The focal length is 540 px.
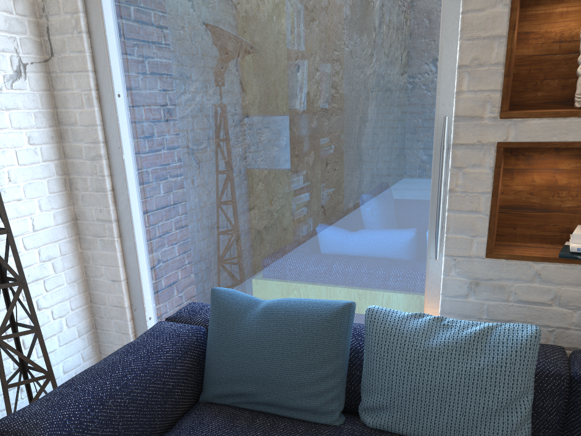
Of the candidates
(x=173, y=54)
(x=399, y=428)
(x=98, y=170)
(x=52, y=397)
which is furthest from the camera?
(x=98, y=170)

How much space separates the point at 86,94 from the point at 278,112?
0.90m

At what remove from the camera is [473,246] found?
182 cm

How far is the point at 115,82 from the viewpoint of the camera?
2524 millimetres

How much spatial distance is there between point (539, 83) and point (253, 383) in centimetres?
134

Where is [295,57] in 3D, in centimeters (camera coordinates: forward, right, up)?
(222, 2, 61)

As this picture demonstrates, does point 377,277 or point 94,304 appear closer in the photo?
point 377,277

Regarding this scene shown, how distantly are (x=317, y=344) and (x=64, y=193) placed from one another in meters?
1.62

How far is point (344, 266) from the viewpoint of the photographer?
231 cm

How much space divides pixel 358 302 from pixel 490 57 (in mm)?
1077

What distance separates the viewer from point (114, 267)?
269 centimetres

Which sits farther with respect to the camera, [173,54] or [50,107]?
[50,107]

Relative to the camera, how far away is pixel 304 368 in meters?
1.67

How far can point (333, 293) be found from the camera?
2352mm

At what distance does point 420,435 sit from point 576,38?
1301 mm

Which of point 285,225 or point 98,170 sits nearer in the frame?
point 285,225

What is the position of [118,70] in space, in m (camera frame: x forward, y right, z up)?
(2.54, -0.76, 0.64)

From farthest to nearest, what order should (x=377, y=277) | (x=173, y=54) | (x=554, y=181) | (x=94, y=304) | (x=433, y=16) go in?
(x=94, y=304)
(x=173, y=54)
(x=377, y=277)
(x=433, y=16)
(x=554, y=181)

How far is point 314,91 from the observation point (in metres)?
2.22

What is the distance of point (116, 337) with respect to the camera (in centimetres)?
279

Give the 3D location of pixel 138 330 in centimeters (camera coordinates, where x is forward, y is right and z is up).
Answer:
(276, -80, -58)

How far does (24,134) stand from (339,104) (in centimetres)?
138

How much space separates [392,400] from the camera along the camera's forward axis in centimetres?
158
